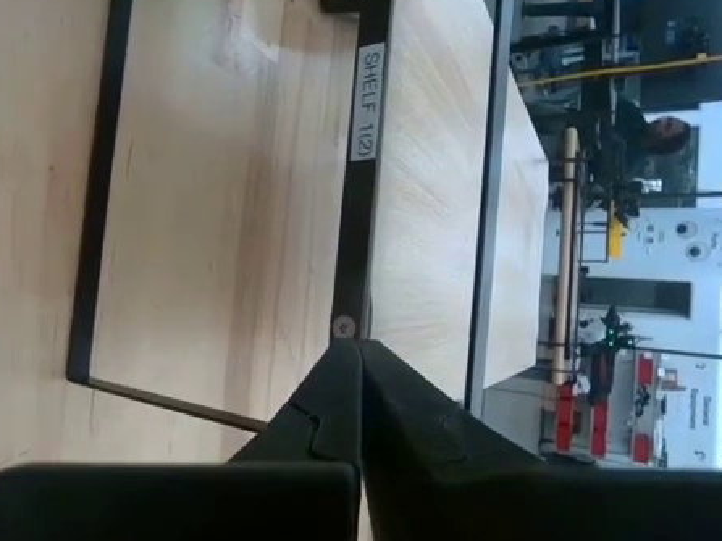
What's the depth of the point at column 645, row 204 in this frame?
Approximately 2213 mm.
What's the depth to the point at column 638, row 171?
It's roughly 2207 mm from the lens.
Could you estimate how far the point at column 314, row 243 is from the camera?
That's 408 mm.
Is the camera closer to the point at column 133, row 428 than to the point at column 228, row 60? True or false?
True.
